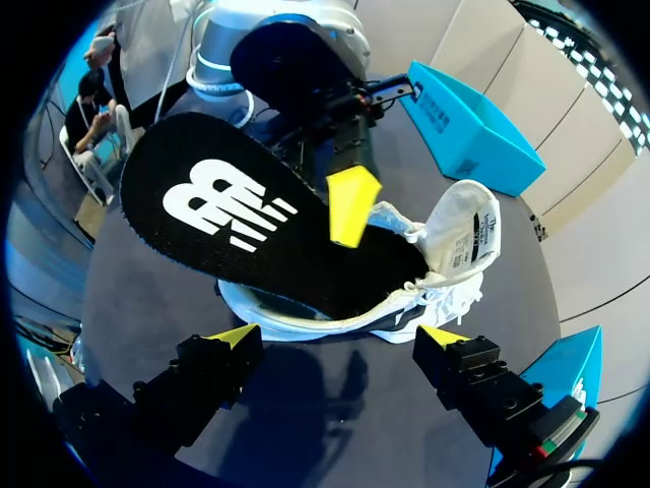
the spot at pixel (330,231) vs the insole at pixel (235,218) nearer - The insole at pixel (235,218).
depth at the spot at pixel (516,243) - 35.5cm.
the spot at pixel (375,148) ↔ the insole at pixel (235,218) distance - 35.7cm.
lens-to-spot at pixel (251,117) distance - 34.4cm.
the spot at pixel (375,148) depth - 36.3cm.
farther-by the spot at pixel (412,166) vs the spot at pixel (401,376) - 15.8cm.
